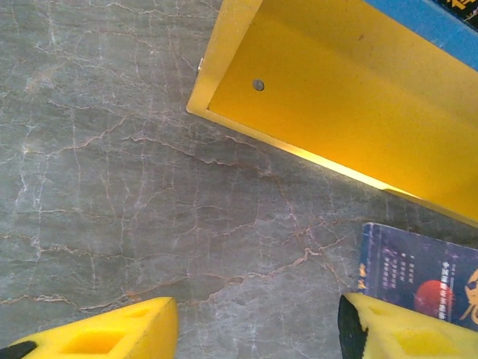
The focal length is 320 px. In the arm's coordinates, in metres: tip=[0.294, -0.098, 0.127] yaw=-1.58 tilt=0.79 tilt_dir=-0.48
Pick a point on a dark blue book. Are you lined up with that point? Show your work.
Dark blue book: pixel (459, 285)
Where the gripper would land if lowered straight down: (182, 290)
Gap right in the picture ≈ 0.234 m
Gap up in the picture ≈ -0.004 m
Picture right, in the arm's axes = (cos(yaw), sin(yaw)) = (cos(-1.58), sin(-1.58)) = (-0.009, -1.000)
Picture up, in the arm's axes = (-sin(yaw), cos(yaw)) = (1.000, -0.009)
Move = gap right * picture right + gap up * picture up = 0.234 * (-0.009, -1.000) + (-0.004) * (1.000, -0.009) = (-0.006, -0.234) m
Goal = tip + move = (0.294, -0.098) + (-0.006, -0.234) = (0.288, -0.332) m
Distance to move = sqrt((-0.006)^2 + (-0.234)^2) = 0.234 m
Lined up (within 0.02 m)? 0.234 >= 0.02, so no
